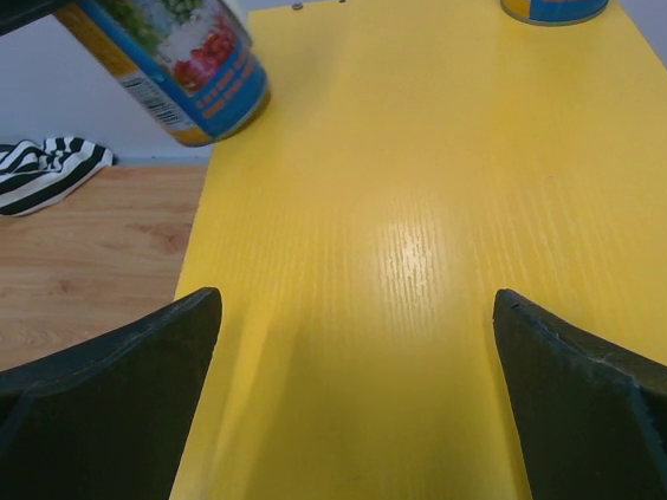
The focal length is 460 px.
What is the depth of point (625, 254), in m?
0.173
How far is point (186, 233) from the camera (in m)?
0.682
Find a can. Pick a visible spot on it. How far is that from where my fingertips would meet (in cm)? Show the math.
Where the fingertips would meet: at (355, 301), depth ≈ 14.9 cm
Can: at (161, 31), depth ≈ 19.6 cm
Ahead = object depth − fingertip depth = 19.6 − 14.9 = 4.7 cm
Right of the fingertips ≈ -8.5 cm
Down from the fingertips ≈ -11.0 cm
Straight-line distance = √(ahead² + right² + down²) = √(4.7² + (-8.5)² + (-11.0)²) = 14.7 cm
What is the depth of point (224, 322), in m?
0.176
